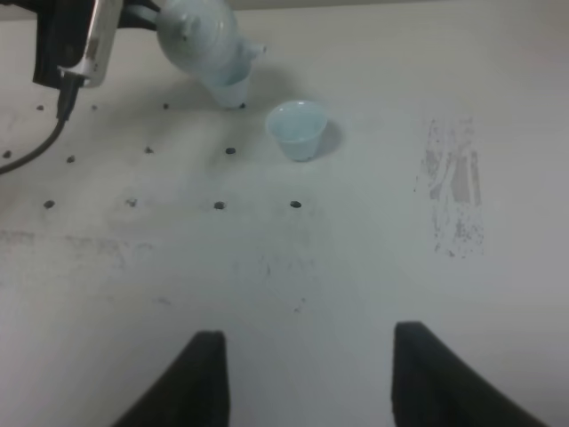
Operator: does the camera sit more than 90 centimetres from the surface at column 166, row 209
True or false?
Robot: false
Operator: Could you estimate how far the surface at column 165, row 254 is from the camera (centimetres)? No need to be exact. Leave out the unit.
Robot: 47
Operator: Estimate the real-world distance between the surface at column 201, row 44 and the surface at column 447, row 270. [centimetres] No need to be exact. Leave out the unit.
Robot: 28
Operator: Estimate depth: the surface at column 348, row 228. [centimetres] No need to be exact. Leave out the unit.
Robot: 47
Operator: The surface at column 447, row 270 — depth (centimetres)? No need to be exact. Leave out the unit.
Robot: 43
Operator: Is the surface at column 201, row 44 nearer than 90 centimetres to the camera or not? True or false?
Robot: true
